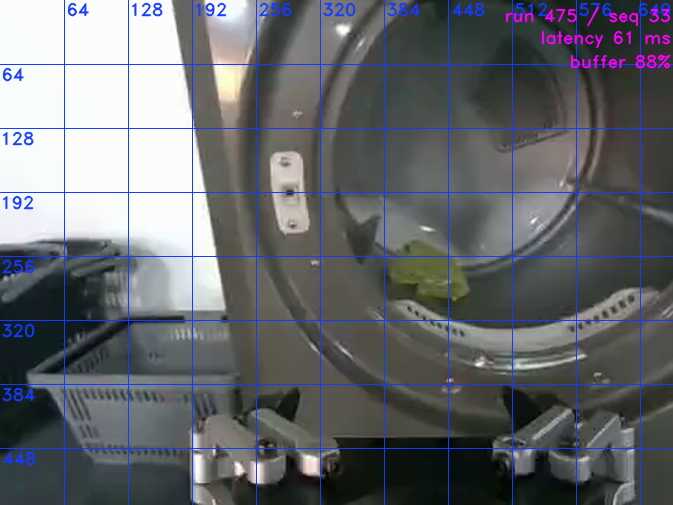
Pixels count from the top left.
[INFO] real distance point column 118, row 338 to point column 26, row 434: 10 millimeters
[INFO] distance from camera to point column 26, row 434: 40 millimeters
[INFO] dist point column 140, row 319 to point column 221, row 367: 9 millimeters
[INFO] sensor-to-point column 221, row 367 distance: 43 millimeters
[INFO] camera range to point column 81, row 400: 34 millimeters
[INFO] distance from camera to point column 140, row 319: 44 millimeters
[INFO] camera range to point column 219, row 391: 32 millimeters
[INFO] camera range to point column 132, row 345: 43 millimeters
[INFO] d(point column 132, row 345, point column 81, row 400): 10 millimeters
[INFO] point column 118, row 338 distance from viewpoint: 42 millimeters
